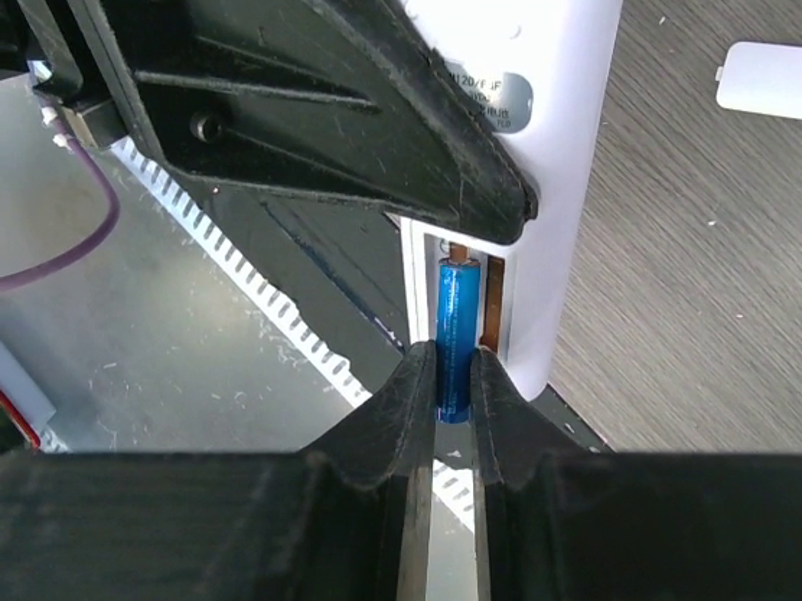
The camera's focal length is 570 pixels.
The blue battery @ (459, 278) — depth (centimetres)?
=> 13.3 cm.
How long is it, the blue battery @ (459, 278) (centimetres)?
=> 4.1 cm.
